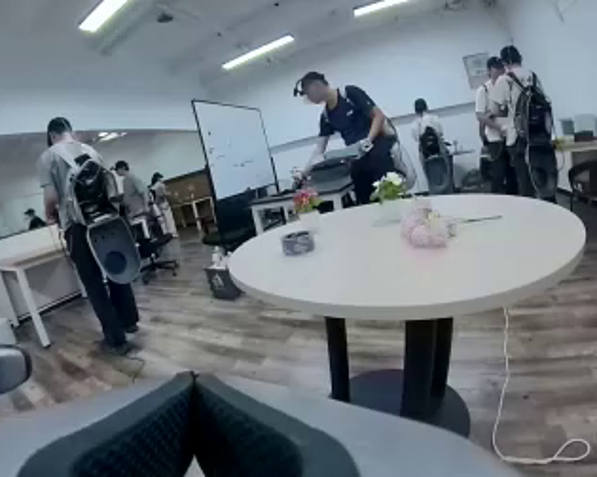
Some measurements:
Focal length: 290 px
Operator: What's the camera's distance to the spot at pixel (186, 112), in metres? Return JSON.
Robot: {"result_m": 4.92}
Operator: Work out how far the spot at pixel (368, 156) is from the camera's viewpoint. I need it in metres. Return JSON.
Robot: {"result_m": 2.42}
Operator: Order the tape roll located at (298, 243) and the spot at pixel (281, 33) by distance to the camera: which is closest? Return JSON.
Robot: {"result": "tape roll located at (298, 243)"}
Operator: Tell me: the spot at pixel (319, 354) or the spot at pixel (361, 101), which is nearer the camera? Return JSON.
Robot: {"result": "spot at pixel (319, 354)"}
